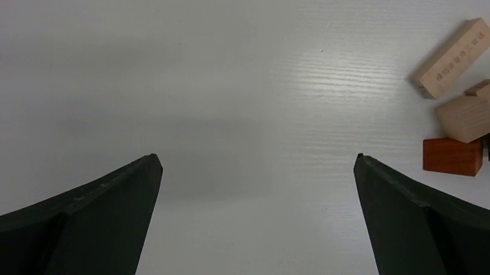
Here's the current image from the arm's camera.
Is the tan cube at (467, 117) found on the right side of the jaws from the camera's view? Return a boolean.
true

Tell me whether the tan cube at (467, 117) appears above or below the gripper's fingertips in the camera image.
above

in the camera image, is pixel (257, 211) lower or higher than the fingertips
lower

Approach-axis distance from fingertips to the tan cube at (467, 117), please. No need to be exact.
92 millimetres

